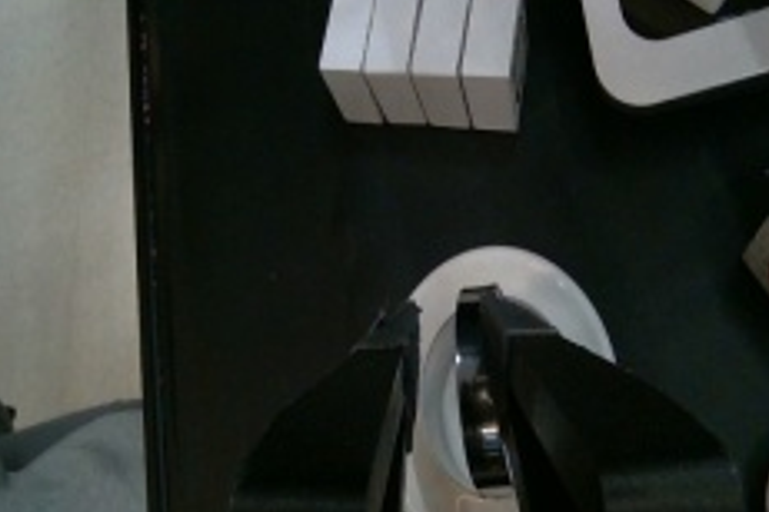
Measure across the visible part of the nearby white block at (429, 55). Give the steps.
Real size ~ 2.0 cm
Opposite edges: (414, 55), (457, 56)
Size in the image = sqrt((457 - 414)**2 + (56 - 55)**2) = 43 px
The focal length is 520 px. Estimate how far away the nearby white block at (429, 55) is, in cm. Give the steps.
Distance from the camera = focal length * real size / size in the image = 520 * 2.0 / 43 = 24.2 cm
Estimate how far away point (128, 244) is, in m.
1.446
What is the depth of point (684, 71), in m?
0.205
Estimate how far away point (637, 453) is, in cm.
7.5
